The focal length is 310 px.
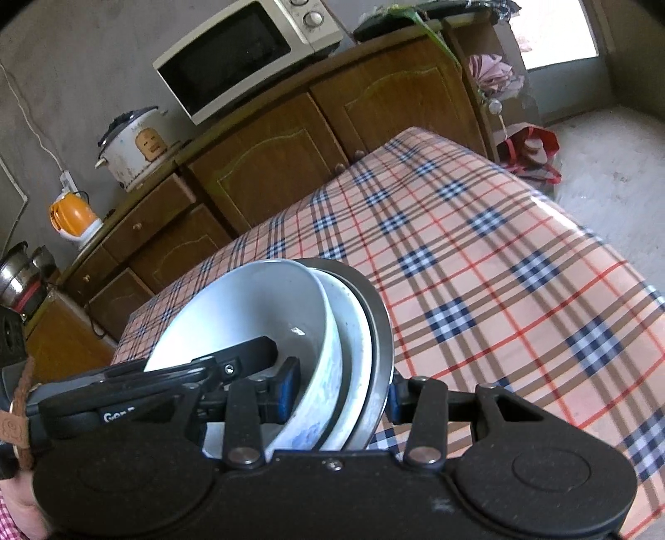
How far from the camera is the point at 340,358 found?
0.375ft

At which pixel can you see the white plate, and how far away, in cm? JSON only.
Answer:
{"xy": [353, 332], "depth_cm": 12.1}

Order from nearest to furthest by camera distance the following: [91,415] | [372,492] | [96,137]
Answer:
1. [372,492]
2. [91,415]
3. [96,137]

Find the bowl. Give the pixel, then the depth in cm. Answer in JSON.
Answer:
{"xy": [249, 307], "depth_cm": 17.3}

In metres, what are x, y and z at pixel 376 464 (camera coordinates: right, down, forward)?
(0.009, 0.035, 0.055)

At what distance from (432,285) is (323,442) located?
25.6cm

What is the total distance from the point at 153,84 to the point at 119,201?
1.909 ft

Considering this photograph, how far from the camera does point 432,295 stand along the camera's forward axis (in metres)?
0.312

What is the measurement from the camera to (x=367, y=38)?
64.3cm

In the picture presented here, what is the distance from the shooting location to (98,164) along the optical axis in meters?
0.774

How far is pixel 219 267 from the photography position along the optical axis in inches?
24.77

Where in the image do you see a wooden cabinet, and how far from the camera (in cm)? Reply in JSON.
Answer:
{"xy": [290, 158], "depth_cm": 72.7}

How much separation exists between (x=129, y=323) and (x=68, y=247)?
110.8 cm

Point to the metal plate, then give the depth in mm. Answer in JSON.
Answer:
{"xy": [380, 315], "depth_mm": 128}

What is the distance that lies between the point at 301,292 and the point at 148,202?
804mm

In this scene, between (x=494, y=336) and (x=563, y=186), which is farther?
(x=563, y=186)

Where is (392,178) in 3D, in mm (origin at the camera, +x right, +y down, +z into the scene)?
(108, -207, 538)

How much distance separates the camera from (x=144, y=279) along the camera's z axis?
0.916 meters

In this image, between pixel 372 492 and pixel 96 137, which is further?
pixel 96 137

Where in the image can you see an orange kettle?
(70, 216)

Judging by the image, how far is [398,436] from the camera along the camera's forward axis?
22.9cm

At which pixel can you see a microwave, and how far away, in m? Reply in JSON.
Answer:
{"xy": [241, 54], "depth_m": 0.598}

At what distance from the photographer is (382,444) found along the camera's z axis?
0.231 meters
